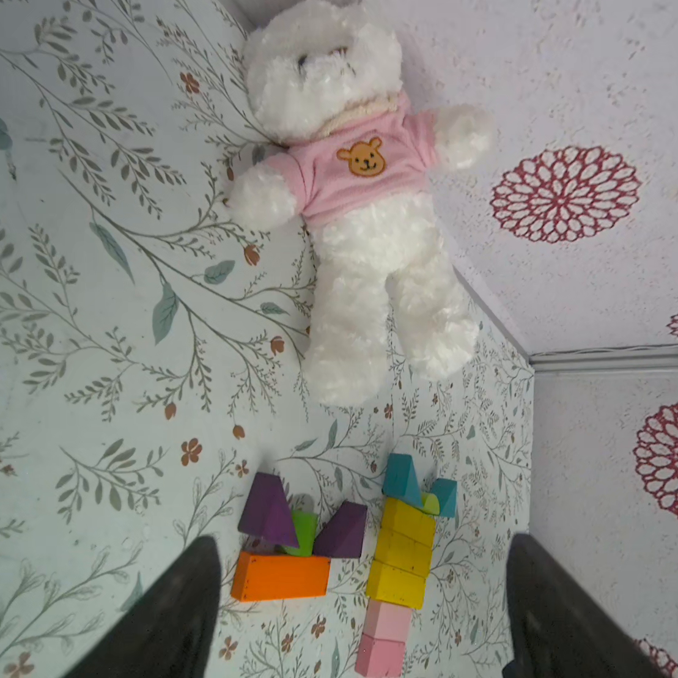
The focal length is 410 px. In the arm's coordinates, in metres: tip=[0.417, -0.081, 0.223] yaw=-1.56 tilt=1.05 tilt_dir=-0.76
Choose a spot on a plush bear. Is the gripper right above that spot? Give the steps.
Plush bear: pixel (322, 62)
Going straight down, the gripper lands at: (72, 473)
Offset right in the picture ≈ 0.095 m
Offset up in the picture ≈ 0.263 m
Picture right, in the arm's axes = (cos(yaw), sin(yaw)) = (cos(-1.56), sin(-1.56)) = (0.011, -1.000)
Picture up, in the arm's axes = (-sin(yaw), cos(yaw)) = (1.000, 0.011)
Move = offset right · picture right + offset up · picture up = 0.095 · (0.011, -1.000) + 0.263 · (1.000, 0.011) = (0.264, -0.092) m
Goal = tip + move = (0.417, -0.081) + (0.264, -0.092) = (0.681, -0.173) m
Length of the move = √(0.264² + (-0.092)²) = 0.280 m
Lined up (within 0.02 m)? 0.280 ≥ 0.02, so no
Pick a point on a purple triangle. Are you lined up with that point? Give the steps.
Purple triangle: pixel (265, 520)
Going straight down, the gripper lands at: (72, 473)
Offset right in the picture ≈ 0.115 m
Offset up in the picture ≈ -0.039 m
Picture right, in the arm's axes = (cos(yaw), sin(yaw)) = (cos(-1.56), sin(-1.56)) = (0.011, -1.000)
Picture up, in the arm's axes = (-sin(yaw), cos(yaw)) = (1.000, 0.011)
Move = offset right · picture right + offset up · picture up = 0.115 · (0.011, -1.000) + (-0.039) · (1.000, 0.011) = (-0.038, -0.115) m
Goal = tip + move = (0.417, -0.081) + (-0.038, -0.115) = (0.379, -0.196) m
Length of the move = √((-0.038)² + (-0.115)²) = 0.121 m
Lined up (within 0.02 m)? 0.121 ≥ 0.02, so no
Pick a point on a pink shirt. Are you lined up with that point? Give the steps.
Pink shirt: pixel (371, 161)
Going straight down, the gripper lands at: (72, 473)
Offset right in the picture ≈ 0.151 m
Offset up in the picture ≈ 0.216 m
Picture right, in the arm's axes = (cos(yaw), sin(yaw)) = (cos(-1.56), sin(-1.56)) = (0.011, -1.000)
Picture up, in the arm's axes = (-sin(yaw), cos(yaw)) = (1.000, 0.011)
Move = offset right · picture right + offset up · picture up = 0.151 · (0.011, -1.000) + 0.216 · (1.000, 0.011) = (0.218, -0.149) m
Goal = tip + move = (0.417, -0.081) + (0.218, -0.149) = (0.635, -0.230) m
Length of the move = √(0.218² + (-0.149)²) = 0.264 m
Lined up (within 0.02 m)? 0.264 ≥ 0.02, so no
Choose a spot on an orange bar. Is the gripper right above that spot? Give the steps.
Orange bar: pixel (298, 574)
Going straight down, the gripper lands at: (72, 473)
Offset right in the picture ≈ 0.152 m
Offset up in the picture ≈ -0.083 m
Picture right, in the arm's axes = (cos(yaw), sin(yaw)) = (cos(-1.56), sin(-1.56)) = (0.011, -1.000)
Picture up, in the arm's axes = (-sin(yaw), cos(yaw)) = (1.000, 0.011)
Move = offset right · picture right + offset up · picture up = 0.152 · (0.011, -1.000) + (-0.083) · (1.000, 0.011) = (-0.081, -0.153) m
Goal = tip + move = (0.417, -0.081) + (-0.081, -0.153) = (0.336, -0.234) m
Length of the move = √((-0.081)² + (-0.153)²) = 0.173 m
Lined up (within 0.02 m)? 0.173 ≥ 0.02, so no
